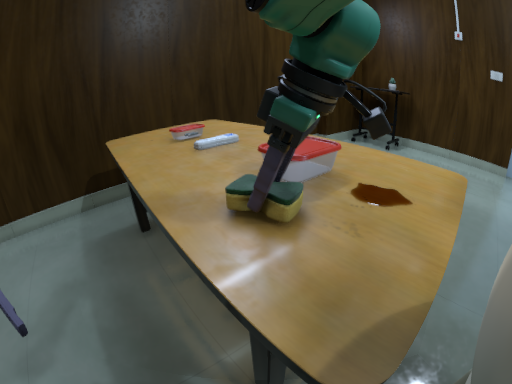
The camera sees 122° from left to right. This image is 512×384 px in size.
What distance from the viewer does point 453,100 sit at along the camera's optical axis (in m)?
1.776

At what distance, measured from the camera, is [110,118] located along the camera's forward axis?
1.184 metres

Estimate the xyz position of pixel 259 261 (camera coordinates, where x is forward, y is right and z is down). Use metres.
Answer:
(0.239, 0.004, 0.071)

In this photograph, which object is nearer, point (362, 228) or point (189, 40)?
point (362, 228)

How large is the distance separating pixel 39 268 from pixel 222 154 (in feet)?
3.295

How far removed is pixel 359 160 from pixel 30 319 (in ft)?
3.845

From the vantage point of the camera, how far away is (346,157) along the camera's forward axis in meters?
0.557

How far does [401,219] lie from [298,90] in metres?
0.228

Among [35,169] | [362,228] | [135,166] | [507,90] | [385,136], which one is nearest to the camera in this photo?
[362,228]

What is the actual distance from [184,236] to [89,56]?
1.362 m

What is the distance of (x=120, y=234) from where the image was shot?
101.2cm

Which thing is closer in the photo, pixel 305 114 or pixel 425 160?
pixel 305 114

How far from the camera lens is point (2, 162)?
79.2 centimetres

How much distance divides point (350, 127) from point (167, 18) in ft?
7.489

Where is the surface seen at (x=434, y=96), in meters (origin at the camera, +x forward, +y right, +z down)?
(1.934, 1.918, -1.026)

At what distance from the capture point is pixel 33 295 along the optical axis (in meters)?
0.590

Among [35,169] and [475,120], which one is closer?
[35,169]

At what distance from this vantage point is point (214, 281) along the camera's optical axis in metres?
0.214

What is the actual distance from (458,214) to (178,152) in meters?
0.673

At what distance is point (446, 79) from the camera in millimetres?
1754

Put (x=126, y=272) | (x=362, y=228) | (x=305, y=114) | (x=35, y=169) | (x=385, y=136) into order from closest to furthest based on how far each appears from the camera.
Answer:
(x=305, y=114)
(x=362, y=228)
(x=126, y=272)
(x=35, y=169)
(x=385, y=136)

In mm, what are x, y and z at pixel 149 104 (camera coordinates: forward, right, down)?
(1314, -657, -540)

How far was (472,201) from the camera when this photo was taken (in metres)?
1.144
